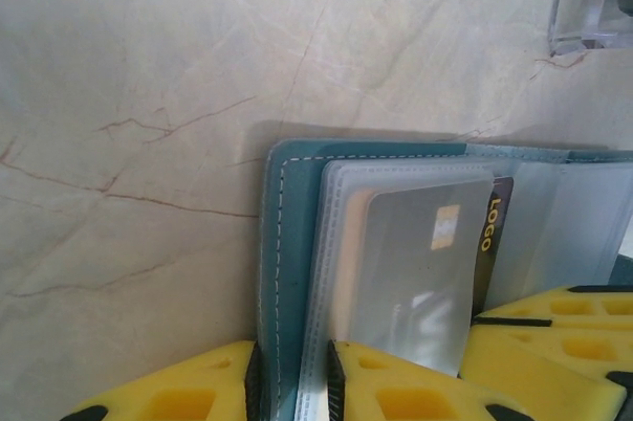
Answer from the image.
axial distance tip to the black credit card at column 501, row 195 ... 4 centimetres
sideways and up-down TCP shift to the black credit card at column 501, row 195 ... right by 6 centimetres and up by 2 centimetres
